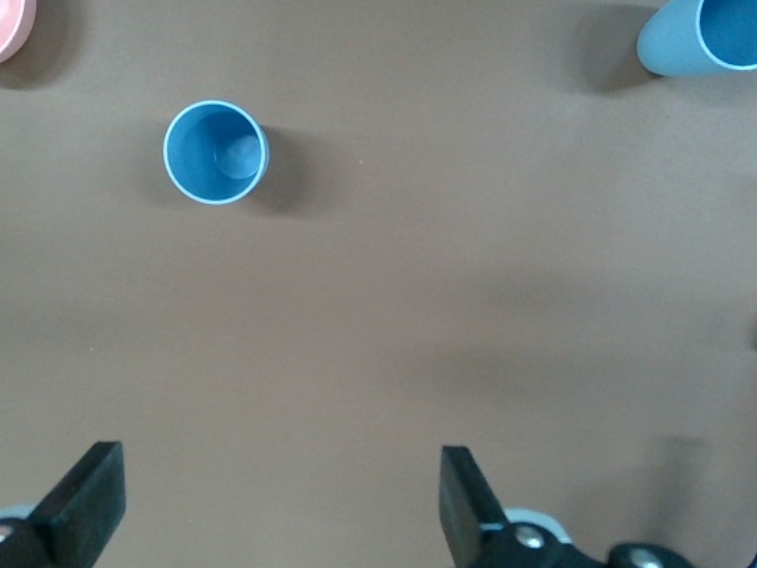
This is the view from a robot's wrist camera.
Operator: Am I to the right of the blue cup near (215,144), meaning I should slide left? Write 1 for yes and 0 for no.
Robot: 1
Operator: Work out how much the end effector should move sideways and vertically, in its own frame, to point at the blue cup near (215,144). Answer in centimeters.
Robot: left: 8.7 / up: 12.9
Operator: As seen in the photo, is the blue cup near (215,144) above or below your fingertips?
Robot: above
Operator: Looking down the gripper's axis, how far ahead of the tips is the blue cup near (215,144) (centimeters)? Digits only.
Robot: 36.5
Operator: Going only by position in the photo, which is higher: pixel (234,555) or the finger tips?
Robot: the finger tips
